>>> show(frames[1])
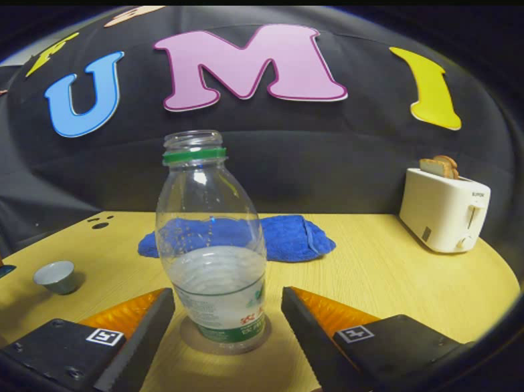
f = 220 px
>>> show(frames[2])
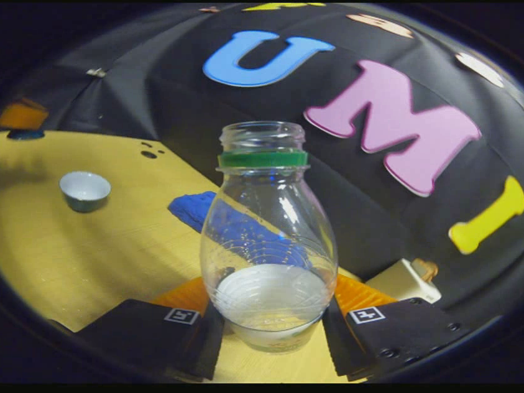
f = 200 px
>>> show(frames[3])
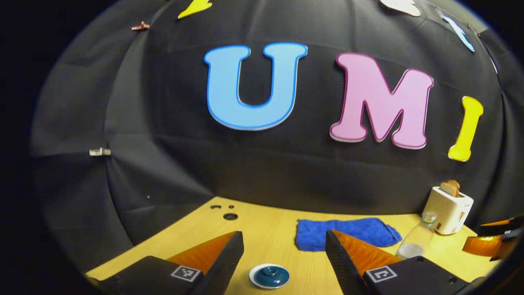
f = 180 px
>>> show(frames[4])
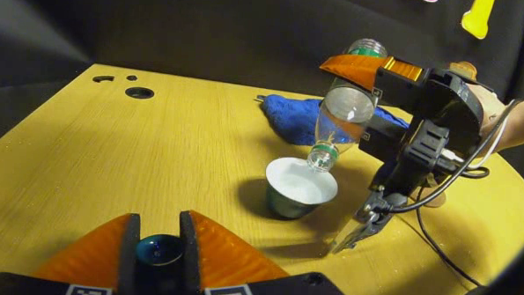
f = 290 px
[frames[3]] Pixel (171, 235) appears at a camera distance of 40.3 cm.
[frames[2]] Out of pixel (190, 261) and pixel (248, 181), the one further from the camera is pixel (190, 261).
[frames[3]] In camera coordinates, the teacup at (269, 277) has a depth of 24.1 cm.
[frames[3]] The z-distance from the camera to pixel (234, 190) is 66.0 cm.
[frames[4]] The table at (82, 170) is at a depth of 26.7 cm.
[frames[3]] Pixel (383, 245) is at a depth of 33.2 cm.
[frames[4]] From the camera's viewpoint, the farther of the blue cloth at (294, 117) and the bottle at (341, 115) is the blue cloth.
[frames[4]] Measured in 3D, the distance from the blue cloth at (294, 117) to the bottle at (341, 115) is 23.5 cm.
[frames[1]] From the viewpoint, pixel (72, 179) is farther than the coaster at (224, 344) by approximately 33.7 cm.
